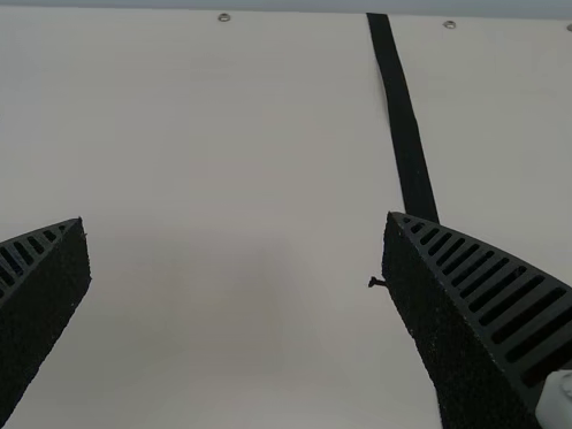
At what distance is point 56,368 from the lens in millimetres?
263

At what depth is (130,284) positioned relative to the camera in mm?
302

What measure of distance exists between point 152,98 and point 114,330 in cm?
23.7

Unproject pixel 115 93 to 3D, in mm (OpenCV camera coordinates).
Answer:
(-164, -116, 430)

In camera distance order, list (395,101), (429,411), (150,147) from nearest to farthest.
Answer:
(429,411) < (150,147) < (395,101)

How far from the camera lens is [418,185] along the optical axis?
368 millimetres

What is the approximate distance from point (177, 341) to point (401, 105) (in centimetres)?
29.5

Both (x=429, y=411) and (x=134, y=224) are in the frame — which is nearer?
(x=429, y=411)

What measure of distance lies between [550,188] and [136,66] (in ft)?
1.306

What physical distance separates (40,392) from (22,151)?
0.218 metres

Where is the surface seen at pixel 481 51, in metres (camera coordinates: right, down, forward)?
(0.207, -0.173, 0.495)

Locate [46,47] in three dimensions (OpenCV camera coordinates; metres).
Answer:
(-0.257, -0.179, 0.476)

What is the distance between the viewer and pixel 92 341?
0.275 m

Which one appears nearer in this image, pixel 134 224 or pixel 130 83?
pixel 134 224

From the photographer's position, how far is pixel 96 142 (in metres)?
0.388

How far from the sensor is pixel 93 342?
10.81 inches

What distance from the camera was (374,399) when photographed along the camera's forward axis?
26.1 cm

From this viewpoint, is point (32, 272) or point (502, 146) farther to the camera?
point (502, 146)

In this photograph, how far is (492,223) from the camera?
0.347m

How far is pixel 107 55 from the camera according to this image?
46.9cm

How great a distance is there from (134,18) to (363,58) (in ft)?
0.866

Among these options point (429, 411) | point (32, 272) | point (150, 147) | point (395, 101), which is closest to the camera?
point (32, 272)

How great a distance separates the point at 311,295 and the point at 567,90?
0.350m
